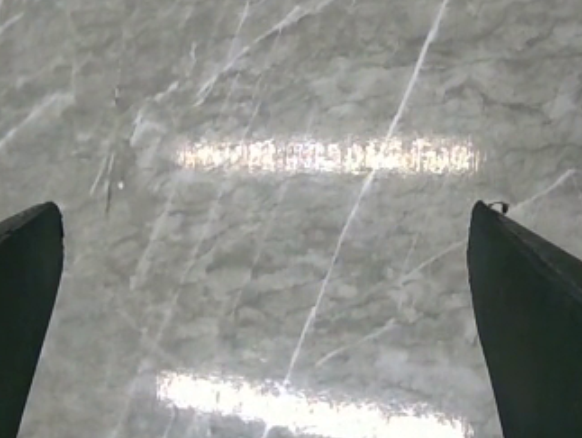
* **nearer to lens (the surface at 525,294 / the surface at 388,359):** the surface at 525,294
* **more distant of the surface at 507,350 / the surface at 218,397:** the surface at 218,397
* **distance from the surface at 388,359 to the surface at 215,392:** 9.8 centimeters
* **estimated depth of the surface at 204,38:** 39.4 centimeters
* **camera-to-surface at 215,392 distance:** 38.3 centimeters
